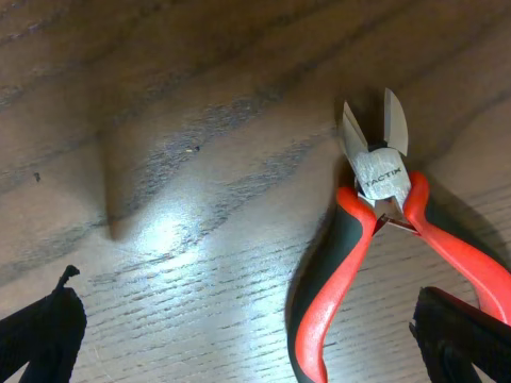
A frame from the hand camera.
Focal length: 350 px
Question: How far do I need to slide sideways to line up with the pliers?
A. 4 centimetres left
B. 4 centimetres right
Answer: B.

